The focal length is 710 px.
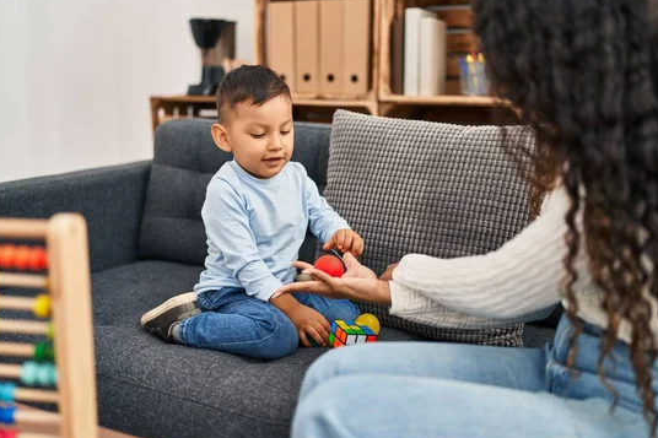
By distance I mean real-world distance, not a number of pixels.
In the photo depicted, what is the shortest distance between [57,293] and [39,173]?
2837 millimetres

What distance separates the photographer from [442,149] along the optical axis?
1.52 meters

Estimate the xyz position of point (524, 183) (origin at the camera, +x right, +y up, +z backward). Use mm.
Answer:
(395, 72, -1417)

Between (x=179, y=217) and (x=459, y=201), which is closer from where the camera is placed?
(x=459, y=201)

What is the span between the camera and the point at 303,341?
139 cm

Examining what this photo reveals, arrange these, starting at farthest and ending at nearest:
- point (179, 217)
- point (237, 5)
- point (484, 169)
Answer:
point (237, 5)
point (179, 217)
point (484, 169)

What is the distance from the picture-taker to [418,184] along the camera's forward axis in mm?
1524

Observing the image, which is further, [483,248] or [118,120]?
[118,120]

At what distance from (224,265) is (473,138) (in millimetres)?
591

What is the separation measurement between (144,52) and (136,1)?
0.82 feet

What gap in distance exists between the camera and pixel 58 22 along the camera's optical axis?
3359 mm

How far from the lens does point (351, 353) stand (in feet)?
3.38

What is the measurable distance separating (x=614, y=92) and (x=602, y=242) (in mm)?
179

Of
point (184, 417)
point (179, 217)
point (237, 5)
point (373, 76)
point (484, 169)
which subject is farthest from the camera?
point (237, 5)

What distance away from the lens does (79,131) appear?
3527 mm

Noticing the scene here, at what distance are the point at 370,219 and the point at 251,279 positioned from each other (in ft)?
1.05

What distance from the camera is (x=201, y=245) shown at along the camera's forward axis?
1.99 metres

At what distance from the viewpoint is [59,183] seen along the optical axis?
75.0 inches

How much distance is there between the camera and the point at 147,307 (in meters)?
1.68

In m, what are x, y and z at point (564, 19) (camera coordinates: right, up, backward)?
(0.28, 0.24, -0.83)

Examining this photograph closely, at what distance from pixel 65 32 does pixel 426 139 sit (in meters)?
2.47

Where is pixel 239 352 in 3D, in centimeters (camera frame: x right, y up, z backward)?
(-17, -25, -135)

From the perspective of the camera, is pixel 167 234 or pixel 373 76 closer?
pixel 167 234
